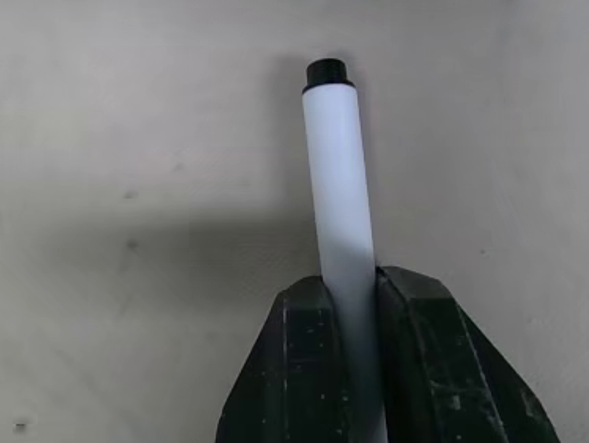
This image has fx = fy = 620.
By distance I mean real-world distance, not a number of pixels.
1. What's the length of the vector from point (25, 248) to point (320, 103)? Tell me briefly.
The distance from point (25, 248) to point (320, 103) is 0.060 meters.
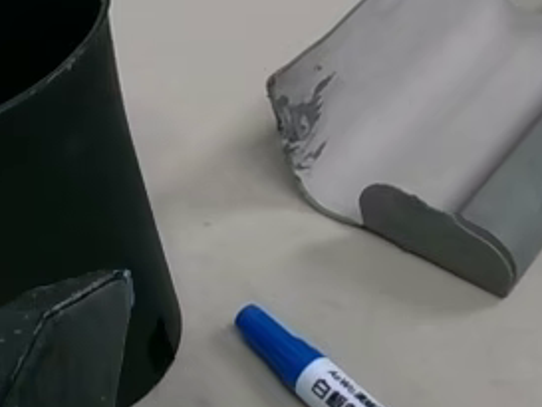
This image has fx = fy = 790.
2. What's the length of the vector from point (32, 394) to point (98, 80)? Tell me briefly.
The distance from point (32, 394) to point (98, 80) is 0.098 meters.
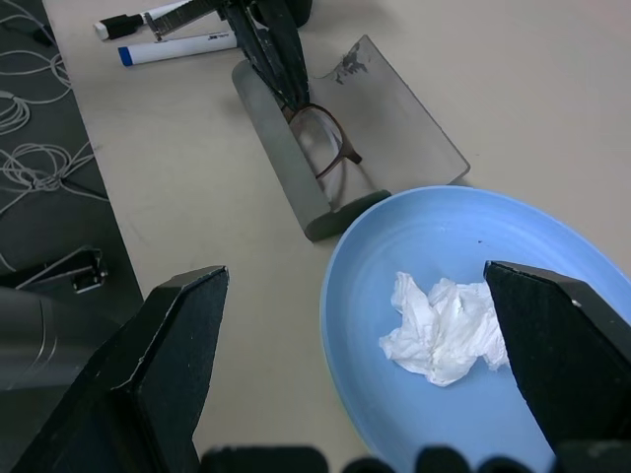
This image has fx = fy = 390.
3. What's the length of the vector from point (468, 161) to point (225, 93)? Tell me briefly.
The distance from point (468, 161) to point (225, 93) is 0.193 meters.
